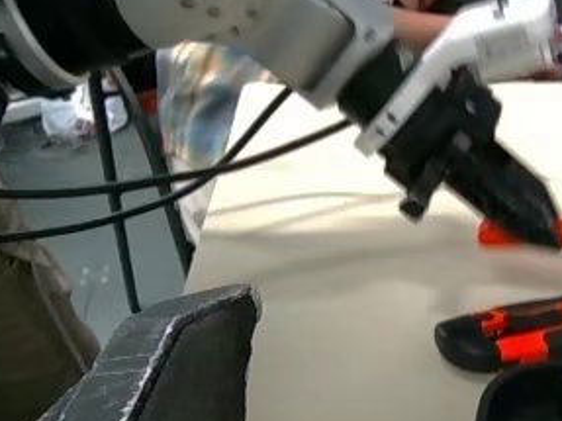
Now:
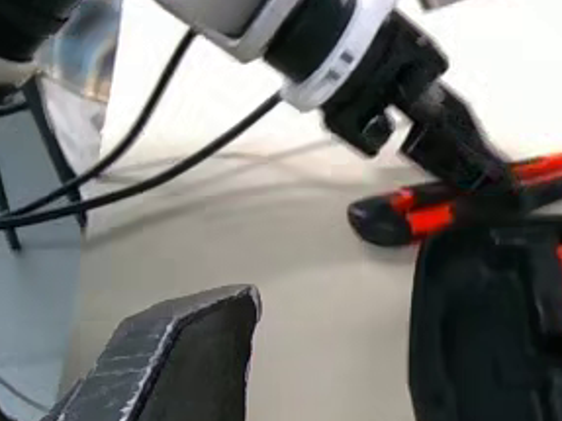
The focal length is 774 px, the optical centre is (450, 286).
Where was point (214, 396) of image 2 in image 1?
on the gripper
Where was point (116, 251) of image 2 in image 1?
hidden
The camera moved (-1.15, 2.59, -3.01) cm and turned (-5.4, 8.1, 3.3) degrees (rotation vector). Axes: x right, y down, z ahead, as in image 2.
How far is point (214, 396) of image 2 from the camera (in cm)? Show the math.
Same point in image 1: it moves with the camera, so can't triangulate
Estimated depth: about 8.2 cm
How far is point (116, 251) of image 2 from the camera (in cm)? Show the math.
Same point in image 1: hidden, so can't triangulate
Estimated depth: about 34.7 cm
